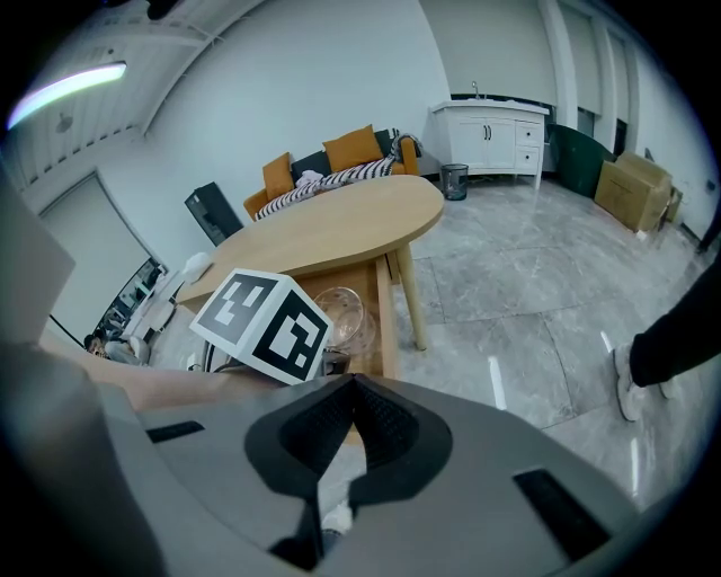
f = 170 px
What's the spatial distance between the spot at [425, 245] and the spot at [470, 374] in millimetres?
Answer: 733 mm.
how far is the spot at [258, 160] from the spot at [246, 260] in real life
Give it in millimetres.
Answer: 2177 mm.
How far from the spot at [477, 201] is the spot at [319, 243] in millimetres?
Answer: 1505 mm.
